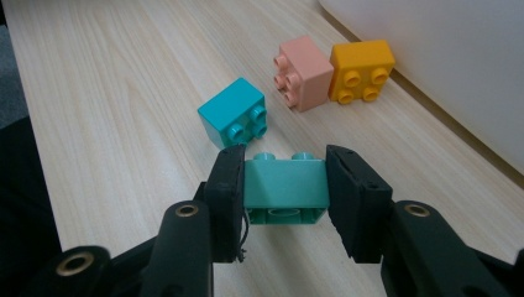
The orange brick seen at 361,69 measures 3 cm across.
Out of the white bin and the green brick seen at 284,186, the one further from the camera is the white bin.
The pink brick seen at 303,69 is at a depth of 15 cm.
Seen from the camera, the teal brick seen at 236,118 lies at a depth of 14 cm.
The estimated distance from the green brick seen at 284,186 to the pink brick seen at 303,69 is 8 cm.
